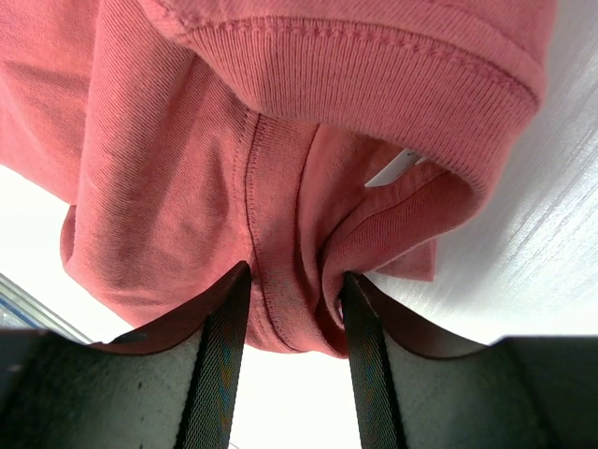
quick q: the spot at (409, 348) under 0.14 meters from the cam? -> yes
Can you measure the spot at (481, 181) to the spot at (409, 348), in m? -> 0.044 meters
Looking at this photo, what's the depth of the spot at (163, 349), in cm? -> 6.3 centimeters
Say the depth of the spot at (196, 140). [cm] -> 11.5 centimeters
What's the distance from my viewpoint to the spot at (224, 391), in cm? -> 9.7 centimeters
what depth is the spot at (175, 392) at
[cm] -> 6.0 centimeters
